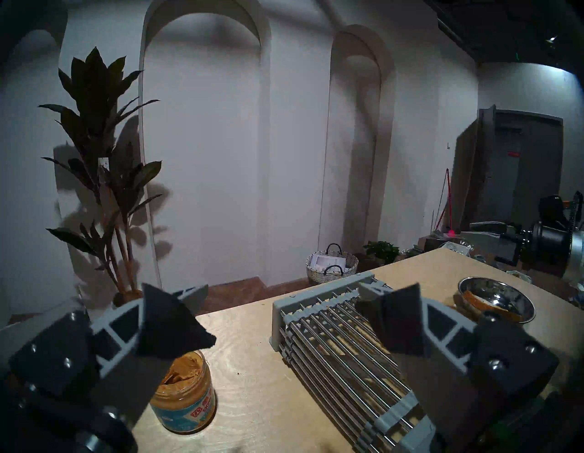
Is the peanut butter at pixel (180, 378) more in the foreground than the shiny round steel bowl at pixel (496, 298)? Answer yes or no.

Yes.

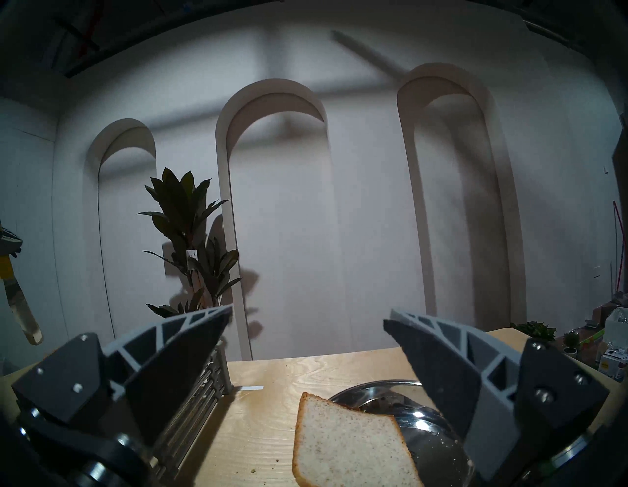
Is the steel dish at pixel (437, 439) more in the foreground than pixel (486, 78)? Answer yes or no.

Yes.

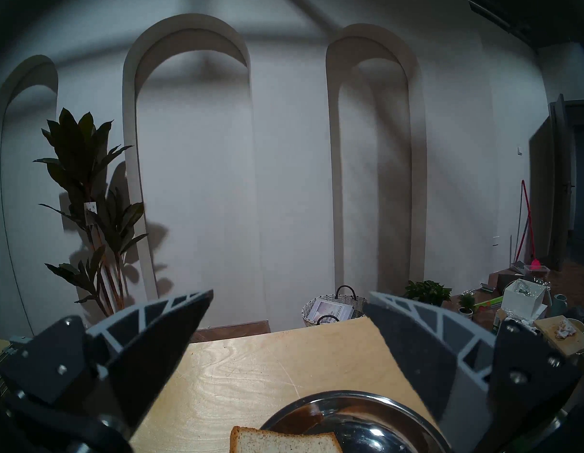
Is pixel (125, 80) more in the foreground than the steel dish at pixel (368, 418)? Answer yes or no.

No.

